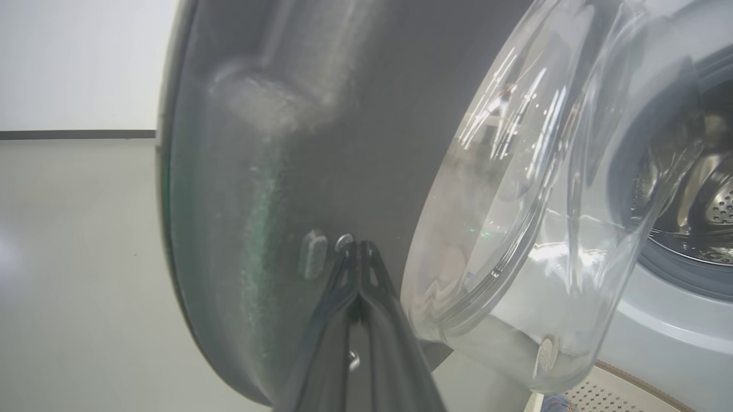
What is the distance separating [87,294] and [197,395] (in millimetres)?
361

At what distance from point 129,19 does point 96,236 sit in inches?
26.04

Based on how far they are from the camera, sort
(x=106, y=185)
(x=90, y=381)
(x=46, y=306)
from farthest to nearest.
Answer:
(x=106, y=185), (x=46, y=306), (x=90, y=381)

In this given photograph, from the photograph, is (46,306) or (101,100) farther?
(101,100)

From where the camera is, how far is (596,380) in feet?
1.526

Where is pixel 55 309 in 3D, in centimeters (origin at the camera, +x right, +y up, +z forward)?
(-63.2, -22.5, 55.0)

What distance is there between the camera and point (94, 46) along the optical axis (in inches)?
33.57

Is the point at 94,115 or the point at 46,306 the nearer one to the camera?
the point at 46,306

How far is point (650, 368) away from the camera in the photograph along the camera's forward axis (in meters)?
0.430

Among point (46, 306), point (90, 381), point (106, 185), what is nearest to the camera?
point (90, 381)

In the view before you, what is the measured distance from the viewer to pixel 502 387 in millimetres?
507

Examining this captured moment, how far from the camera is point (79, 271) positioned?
628 mm

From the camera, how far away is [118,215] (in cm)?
78.6

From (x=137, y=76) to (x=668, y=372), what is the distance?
1.500 m

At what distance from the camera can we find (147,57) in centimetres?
90.1

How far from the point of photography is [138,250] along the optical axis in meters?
0.691

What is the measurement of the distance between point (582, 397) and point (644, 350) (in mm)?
134

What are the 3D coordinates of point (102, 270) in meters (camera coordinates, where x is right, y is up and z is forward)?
(-0.610, -0.167, 0.643)

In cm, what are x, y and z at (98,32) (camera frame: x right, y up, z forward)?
(-82.2, 51.3, 83.4)

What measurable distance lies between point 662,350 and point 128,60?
1.487m

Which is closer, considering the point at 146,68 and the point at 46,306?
the point at 46,306

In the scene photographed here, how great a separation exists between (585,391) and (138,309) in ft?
2.848

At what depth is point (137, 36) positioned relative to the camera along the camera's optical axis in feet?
2.846
